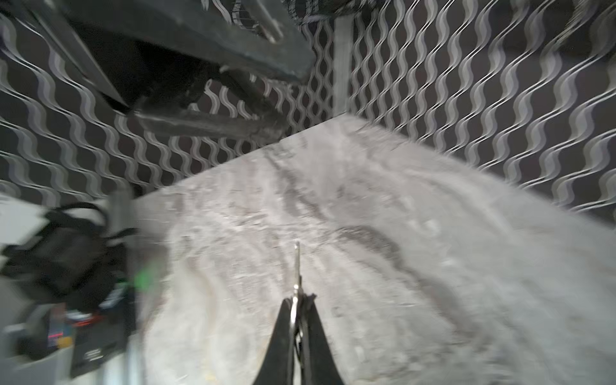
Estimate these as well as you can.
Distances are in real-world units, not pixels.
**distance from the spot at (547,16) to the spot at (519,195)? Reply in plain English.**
A straight line from the spot at (547,16) to the spot at (519,195) would be 296 mm long.

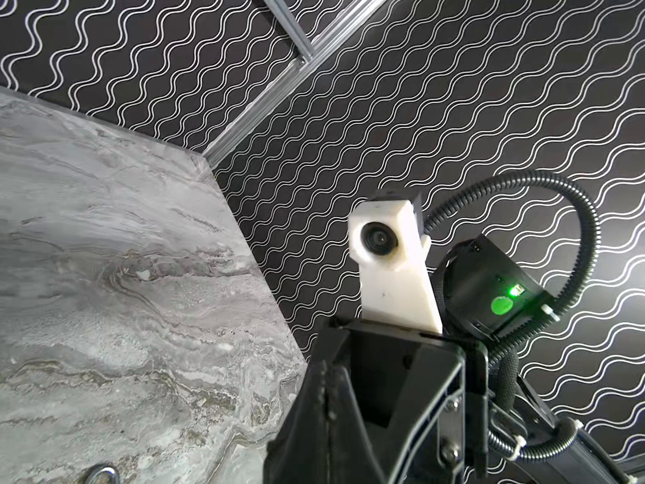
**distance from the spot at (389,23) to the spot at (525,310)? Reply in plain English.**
A straight line from the spot at (389,23) to the spot at (525,310) would be 660 mm long.

